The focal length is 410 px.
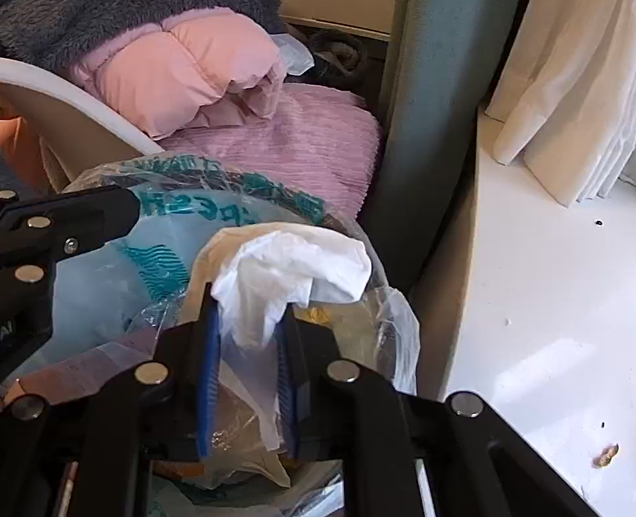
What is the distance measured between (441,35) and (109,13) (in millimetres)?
370

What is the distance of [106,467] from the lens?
5.3 centimetres

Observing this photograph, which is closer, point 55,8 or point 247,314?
point 247,314

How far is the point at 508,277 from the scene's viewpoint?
36.9 centimetres

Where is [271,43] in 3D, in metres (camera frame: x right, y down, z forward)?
(-0.038, -0.199, 0.336)

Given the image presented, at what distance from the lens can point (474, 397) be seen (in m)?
0.076

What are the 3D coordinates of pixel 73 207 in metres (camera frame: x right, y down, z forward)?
(-0.079, -0.015, 0.113)

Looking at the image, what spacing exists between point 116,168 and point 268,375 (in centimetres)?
21.8

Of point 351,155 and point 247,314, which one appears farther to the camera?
point 351,155

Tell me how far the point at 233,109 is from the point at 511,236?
0.346 metres

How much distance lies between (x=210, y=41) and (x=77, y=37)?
0.135 m

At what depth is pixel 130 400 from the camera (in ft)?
0.224

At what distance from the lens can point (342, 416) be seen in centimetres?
7.7

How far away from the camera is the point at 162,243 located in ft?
0.988

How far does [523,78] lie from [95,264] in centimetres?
53.0

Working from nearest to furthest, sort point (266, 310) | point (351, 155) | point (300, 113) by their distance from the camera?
1. point (266, 310)
2. point (300, 113)
3. point (351, 155)

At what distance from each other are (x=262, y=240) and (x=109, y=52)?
34.7 centimetres

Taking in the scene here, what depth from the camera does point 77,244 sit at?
0.112m

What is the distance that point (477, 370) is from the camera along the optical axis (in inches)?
12.39

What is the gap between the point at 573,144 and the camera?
1.286 ft

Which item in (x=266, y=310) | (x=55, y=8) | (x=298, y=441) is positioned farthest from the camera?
(x=55, y=8)

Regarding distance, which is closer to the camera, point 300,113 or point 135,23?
point 135,23

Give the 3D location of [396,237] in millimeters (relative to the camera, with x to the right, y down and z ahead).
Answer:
(146, -37, 740)
